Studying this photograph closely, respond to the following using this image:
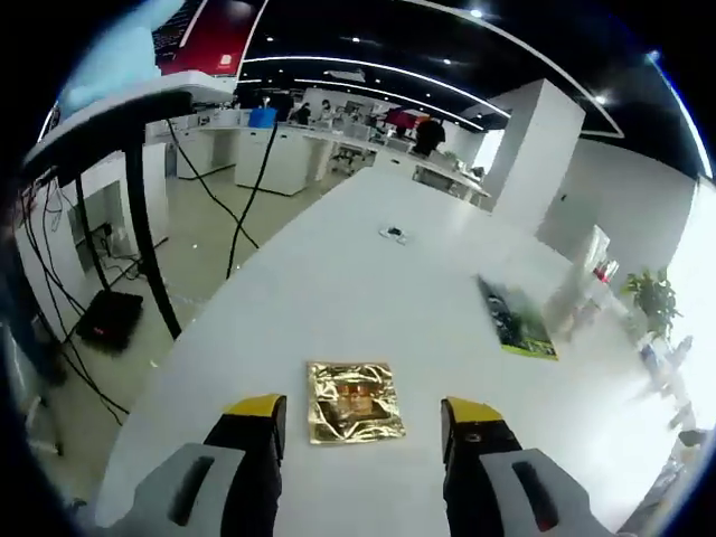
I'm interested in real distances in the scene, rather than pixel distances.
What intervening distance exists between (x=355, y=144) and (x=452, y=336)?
7.958 feet

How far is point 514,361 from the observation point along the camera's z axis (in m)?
0.228

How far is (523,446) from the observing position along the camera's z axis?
14.3 cm

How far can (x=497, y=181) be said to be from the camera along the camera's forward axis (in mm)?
2242

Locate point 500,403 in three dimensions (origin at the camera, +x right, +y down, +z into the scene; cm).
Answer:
(12.6, 10.4, 17.9)

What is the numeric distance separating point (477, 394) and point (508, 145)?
9.993ft

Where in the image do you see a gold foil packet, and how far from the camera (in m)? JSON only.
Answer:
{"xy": [355, 401], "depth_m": 0.155}

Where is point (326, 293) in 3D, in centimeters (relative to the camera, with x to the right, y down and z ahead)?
(-4.1, 0.1, 23.6)

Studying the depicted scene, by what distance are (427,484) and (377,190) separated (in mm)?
648

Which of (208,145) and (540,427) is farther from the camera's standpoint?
(208,145)

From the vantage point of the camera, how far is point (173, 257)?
1.192 m

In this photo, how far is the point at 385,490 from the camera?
10.8 centimetres

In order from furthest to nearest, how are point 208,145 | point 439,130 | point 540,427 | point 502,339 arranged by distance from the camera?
1. point 439,130
2. point 208,145
3. point 502,339
4. point 540,427

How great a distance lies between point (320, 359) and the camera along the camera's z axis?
0.176m

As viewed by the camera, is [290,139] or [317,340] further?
[290,139]

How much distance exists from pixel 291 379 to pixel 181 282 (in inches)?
54.22

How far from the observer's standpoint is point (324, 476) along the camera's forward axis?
0.357 ft

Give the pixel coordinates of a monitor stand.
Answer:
[134,201]

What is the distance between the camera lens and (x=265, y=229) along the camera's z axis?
1.689 metres
